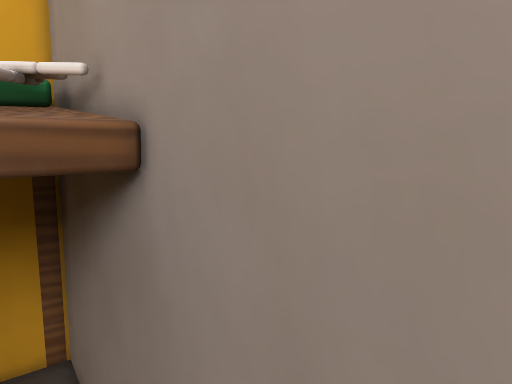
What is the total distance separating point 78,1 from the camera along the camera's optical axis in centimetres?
62.8

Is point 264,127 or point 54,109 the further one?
point 54,109

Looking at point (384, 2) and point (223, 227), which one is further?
point (223, 227)

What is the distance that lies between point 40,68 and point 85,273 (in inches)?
16.56

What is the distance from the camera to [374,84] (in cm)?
18.1

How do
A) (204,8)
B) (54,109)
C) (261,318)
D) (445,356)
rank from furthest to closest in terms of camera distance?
1. (54,109)
2. (204,8)
3. (261,318)
4. (445,356)

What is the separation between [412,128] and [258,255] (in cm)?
14.5

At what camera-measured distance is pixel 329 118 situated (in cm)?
20.6

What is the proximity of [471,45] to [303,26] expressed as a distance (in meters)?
0.098

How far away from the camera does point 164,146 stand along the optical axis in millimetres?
391

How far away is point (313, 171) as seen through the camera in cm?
21.9

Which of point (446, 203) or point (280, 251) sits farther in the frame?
point (280, 251)

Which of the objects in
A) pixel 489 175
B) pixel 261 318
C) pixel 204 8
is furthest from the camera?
pixel 204 8

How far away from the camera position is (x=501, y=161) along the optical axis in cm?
14.0

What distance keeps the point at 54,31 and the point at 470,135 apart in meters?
0.919

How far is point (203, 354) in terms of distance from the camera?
360mm

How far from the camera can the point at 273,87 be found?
0.241 meters

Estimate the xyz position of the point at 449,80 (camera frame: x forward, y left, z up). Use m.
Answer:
(0.152, -0.079, 0.046)

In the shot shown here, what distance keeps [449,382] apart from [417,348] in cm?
1.8

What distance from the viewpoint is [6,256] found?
0.908m

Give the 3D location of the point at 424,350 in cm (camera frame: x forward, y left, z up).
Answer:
(17.2, -7.8, -7.3)

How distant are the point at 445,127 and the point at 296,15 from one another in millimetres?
114

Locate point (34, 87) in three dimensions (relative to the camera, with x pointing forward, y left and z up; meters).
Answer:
(0.718, 0.427, 0.201)
